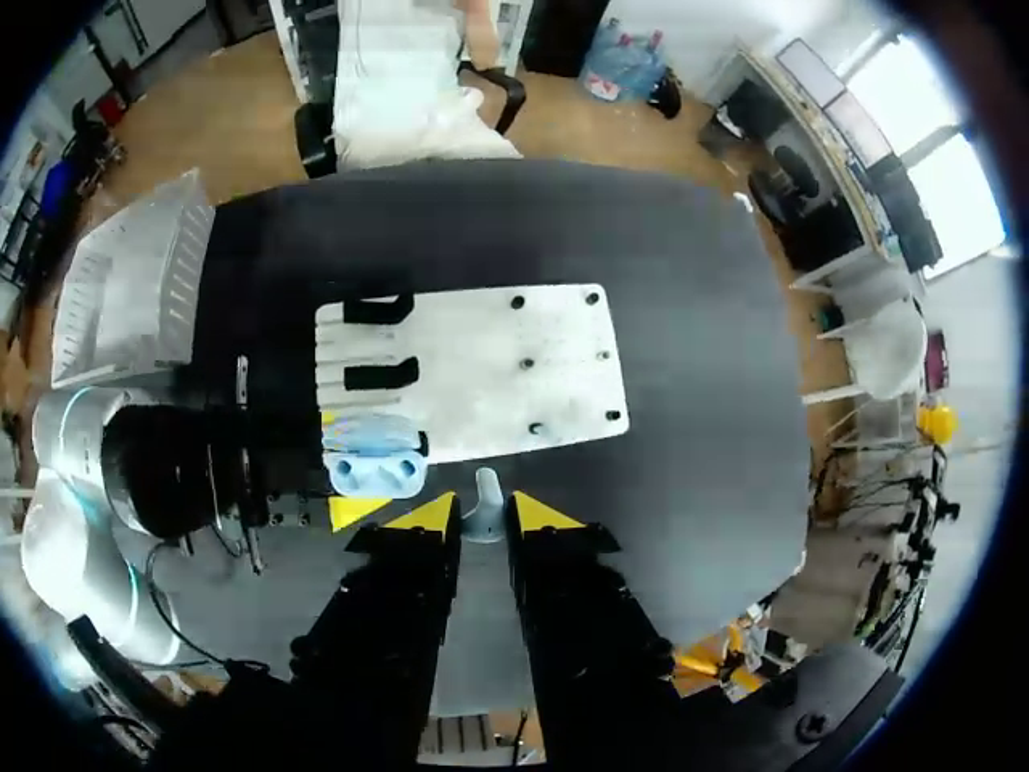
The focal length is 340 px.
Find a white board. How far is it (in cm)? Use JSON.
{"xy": [523, 378], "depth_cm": 31.7}
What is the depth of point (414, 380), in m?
0.273
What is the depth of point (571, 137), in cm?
130.9
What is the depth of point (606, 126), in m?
1.367
